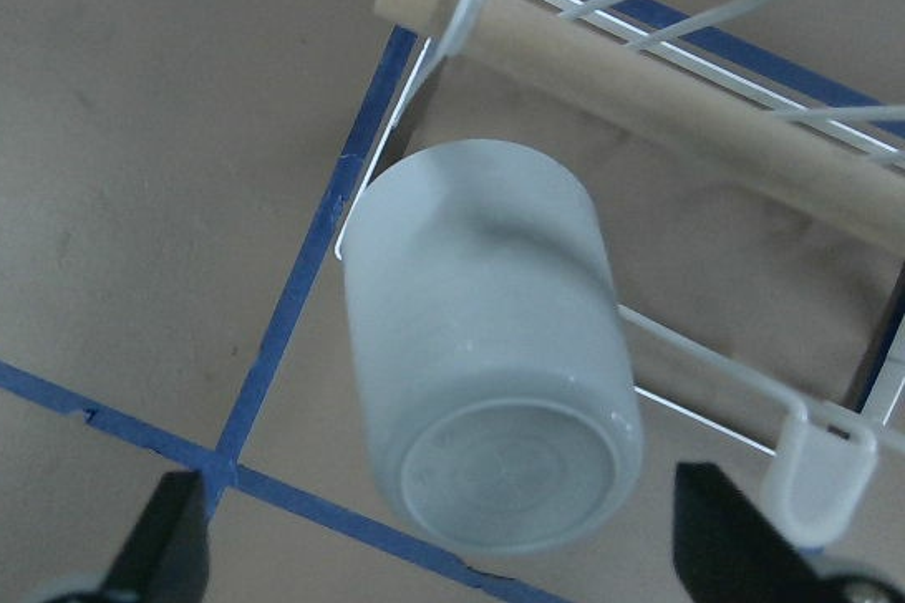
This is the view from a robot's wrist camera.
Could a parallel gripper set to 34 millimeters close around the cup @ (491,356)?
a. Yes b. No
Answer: b. No
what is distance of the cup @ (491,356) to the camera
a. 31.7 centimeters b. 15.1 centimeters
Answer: b. 15.1 centimeters
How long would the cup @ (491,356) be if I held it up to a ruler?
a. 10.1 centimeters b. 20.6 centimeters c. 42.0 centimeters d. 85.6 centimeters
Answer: a. 10.1 centimeters
